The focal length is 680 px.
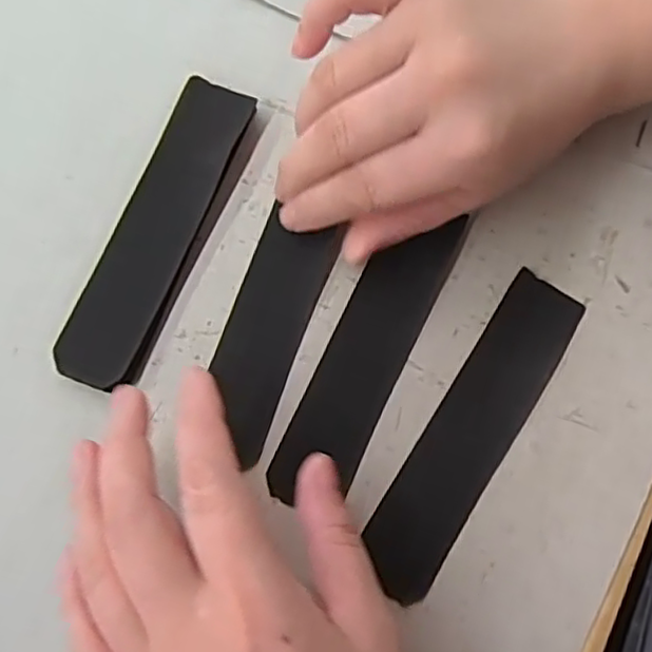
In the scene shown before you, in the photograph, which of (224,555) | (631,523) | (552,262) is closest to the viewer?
(224,555)

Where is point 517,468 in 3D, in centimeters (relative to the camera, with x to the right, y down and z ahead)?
(7.5, 5.6, 26.9)

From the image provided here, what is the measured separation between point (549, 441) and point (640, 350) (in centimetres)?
5.5

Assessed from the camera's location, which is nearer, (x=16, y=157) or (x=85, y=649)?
(x=85, y=649)

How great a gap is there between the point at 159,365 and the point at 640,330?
19.9 centimetres

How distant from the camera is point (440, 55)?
0.747ft

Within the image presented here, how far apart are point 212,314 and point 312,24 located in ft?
0.392

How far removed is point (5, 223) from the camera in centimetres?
29.5

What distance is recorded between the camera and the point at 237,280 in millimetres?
291

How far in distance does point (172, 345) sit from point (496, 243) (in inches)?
5.68

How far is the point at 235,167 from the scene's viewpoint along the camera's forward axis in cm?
30.3

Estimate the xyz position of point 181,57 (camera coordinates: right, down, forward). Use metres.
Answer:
(-0.065, -0.122, 0.310)

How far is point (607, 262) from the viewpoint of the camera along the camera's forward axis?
29.2 cm

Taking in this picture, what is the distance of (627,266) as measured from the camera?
0.954 ft

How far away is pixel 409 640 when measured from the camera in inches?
10.15

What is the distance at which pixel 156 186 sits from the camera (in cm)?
29.9

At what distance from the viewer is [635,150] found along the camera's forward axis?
0.987ft

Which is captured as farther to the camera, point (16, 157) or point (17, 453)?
point (16, 157)

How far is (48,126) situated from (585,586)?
29.4 cm

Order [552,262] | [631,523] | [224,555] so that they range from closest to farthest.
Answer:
[224,555]
[631,523]
[552,262]

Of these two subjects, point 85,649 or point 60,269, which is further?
point 60,269

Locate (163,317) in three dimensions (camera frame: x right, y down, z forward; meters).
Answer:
(-0.068, -0.004, 0.287)

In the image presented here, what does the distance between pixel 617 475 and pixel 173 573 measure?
6.83 inches
